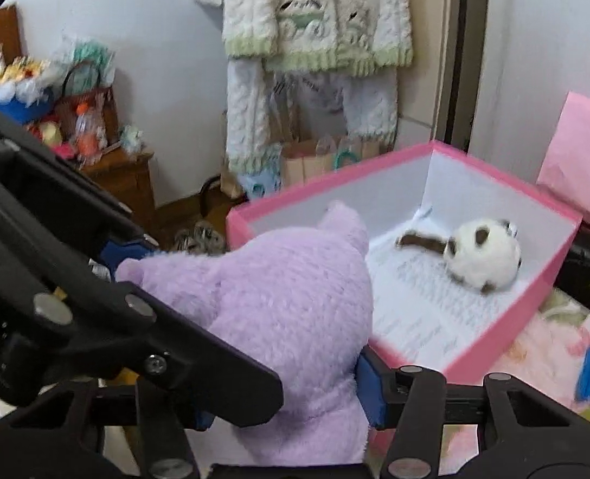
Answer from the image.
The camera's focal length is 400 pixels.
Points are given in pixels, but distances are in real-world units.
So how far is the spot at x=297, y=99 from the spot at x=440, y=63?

Roughly 0.65 metres in a straight line.

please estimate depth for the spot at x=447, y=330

Roughly 0.36 metres.

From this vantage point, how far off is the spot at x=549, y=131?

Estimated at 0.86 metres.

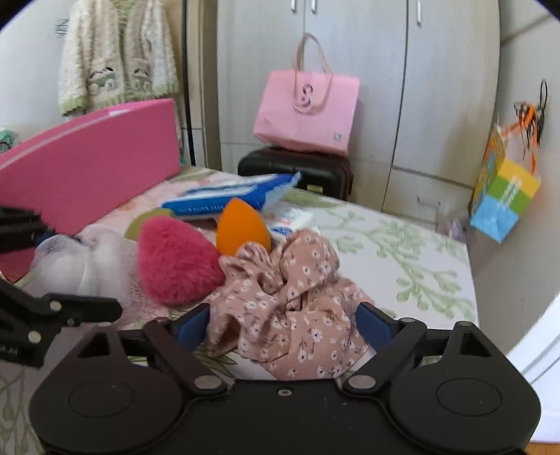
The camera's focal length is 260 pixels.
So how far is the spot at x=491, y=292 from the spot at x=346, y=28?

Roughly 0.92 metres in a straight line.

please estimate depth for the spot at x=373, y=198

Roughly 0.96 metres.

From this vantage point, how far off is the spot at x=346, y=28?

Estimated at 0.62 metres.

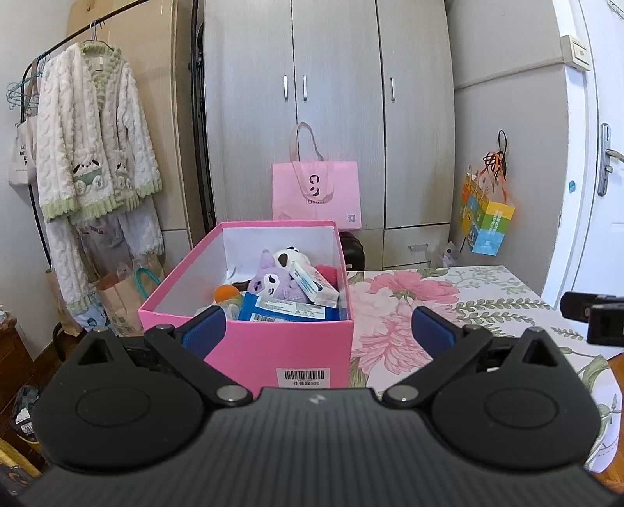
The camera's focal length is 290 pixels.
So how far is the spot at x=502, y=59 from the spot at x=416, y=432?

Roughly 1.16 metres in a straight line.

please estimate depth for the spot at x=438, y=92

Roughly 1.06 metres.

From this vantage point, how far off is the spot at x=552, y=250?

Estimated at 0.63 metres.

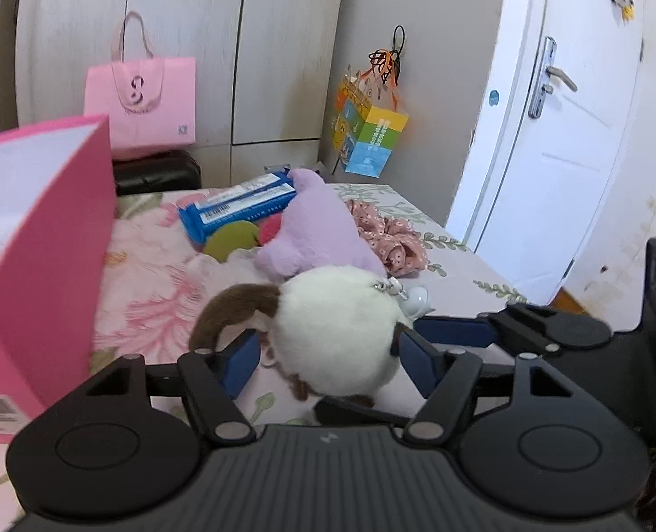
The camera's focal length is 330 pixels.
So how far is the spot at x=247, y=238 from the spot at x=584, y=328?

Roughly 0.24 metres in a straight line.

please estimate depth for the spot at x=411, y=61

Roughly 0.71 metres.

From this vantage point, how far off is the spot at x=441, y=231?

Estimated at 0.39 metres.

